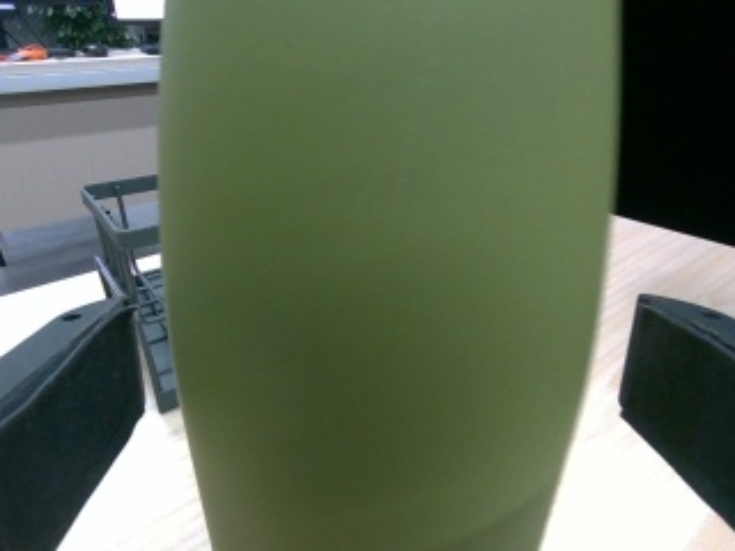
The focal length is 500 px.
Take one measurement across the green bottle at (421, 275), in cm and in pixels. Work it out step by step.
True span ≈ 6.0 cm
Edge pixels: (166, 275), (600, 275)
Span in the image = 600 − 166 = 434 px
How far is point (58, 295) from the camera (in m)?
0.387
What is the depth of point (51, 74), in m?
1.267
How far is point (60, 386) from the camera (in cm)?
6.8
